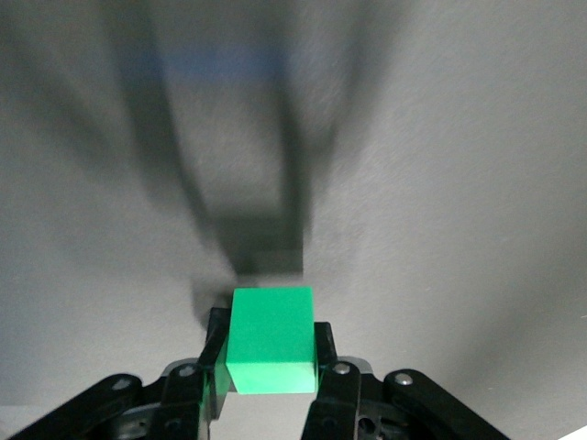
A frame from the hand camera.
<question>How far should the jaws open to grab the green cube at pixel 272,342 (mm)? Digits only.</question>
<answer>34</answer>
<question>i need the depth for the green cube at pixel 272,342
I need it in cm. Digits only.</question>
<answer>14.0</answer>
